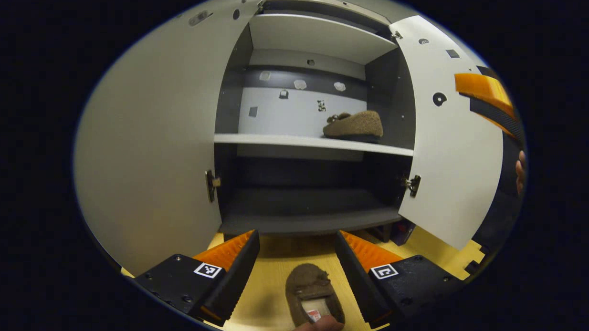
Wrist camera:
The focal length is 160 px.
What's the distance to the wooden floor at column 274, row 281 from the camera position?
roughly 22.5 cm
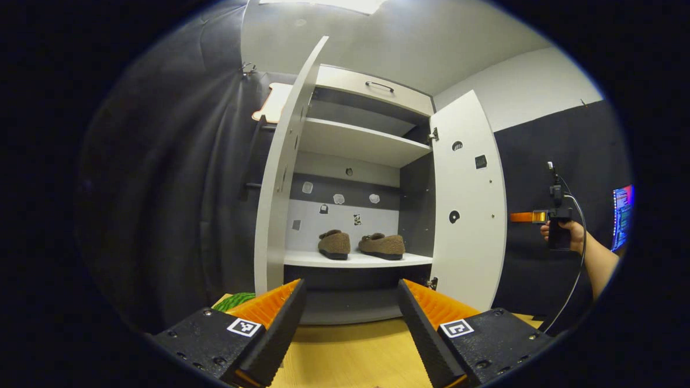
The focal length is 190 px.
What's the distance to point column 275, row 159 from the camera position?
roughly 20.7 cm
